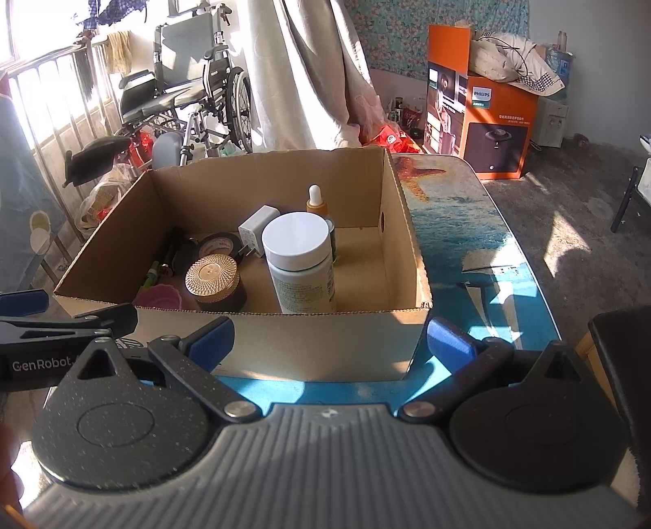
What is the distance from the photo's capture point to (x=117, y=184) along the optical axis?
48.62 inches

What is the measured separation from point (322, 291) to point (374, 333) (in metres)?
0.078

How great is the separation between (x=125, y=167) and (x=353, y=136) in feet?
4.020

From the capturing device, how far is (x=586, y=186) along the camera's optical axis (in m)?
1.364

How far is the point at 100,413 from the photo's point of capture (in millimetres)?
43

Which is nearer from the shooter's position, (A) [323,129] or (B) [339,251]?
(B) [339,251]

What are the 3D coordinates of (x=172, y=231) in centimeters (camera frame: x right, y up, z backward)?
(-23.0, 2.6, -40.7)

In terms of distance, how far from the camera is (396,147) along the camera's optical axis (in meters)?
1.456

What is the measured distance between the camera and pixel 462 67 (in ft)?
3.541

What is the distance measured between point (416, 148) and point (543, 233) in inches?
31.36

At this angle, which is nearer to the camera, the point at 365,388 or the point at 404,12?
the point at 365,388

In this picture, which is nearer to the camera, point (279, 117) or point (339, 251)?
point (339, 251)

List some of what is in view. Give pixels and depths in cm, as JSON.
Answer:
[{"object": "blue table", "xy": [468, 227], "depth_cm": 40.5}]

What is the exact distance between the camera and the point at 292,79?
118.2cm

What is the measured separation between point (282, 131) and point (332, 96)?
282 mm

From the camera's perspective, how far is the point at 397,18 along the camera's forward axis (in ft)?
4.772

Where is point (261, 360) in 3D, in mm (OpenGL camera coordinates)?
(-55, -89, -229)

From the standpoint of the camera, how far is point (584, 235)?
106.3 centimetres
